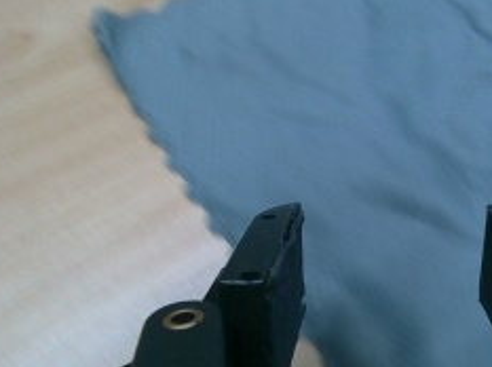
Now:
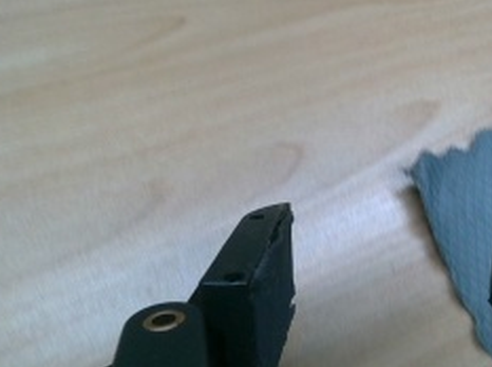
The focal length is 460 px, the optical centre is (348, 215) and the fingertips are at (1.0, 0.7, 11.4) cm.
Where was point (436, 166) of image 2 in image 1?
[121, 26]
